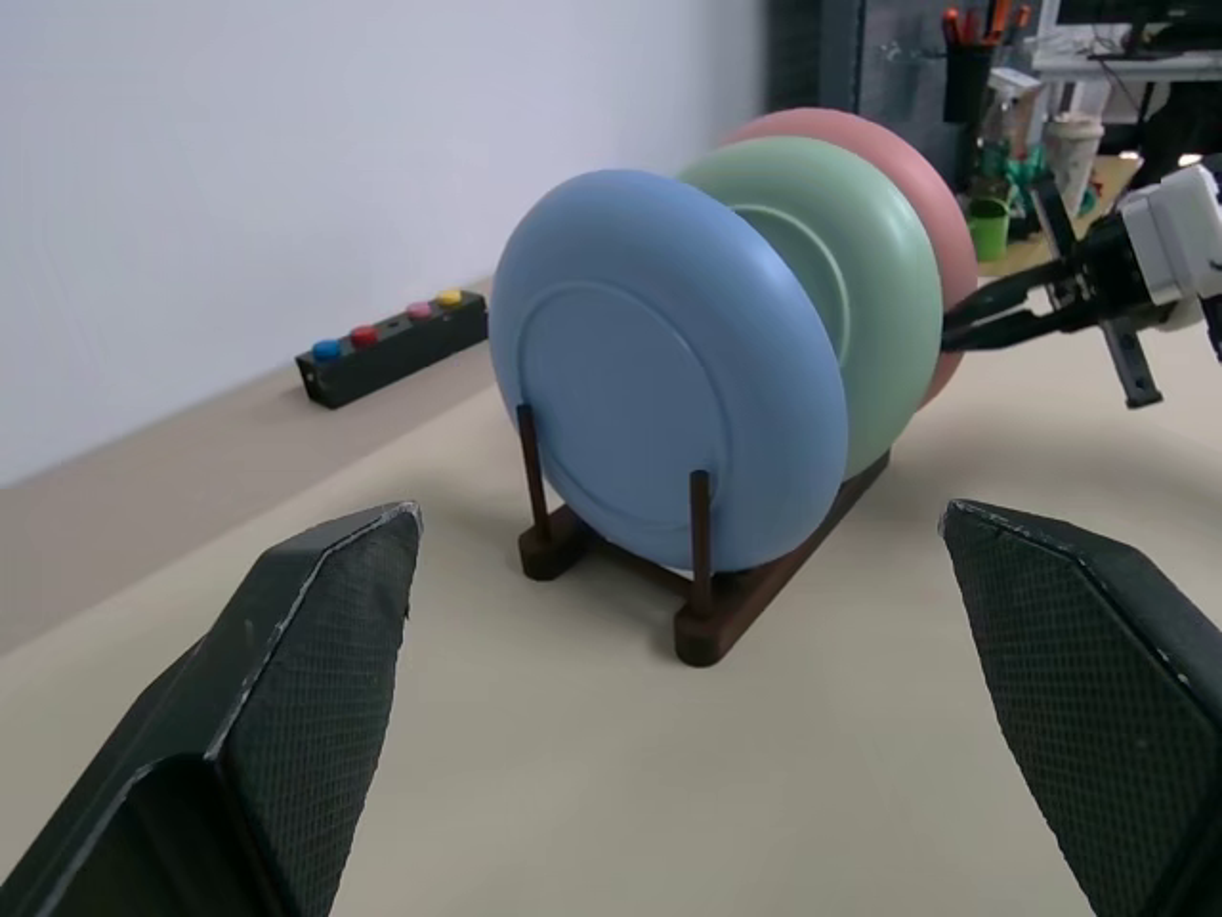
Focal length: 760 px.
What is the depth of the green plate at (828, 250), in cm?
35.8
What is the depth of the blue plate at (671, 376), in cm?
31.1
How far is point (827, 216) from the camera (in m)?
0.336
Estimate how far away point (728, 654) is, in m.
0.341
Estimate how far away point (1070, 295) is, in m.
0.363
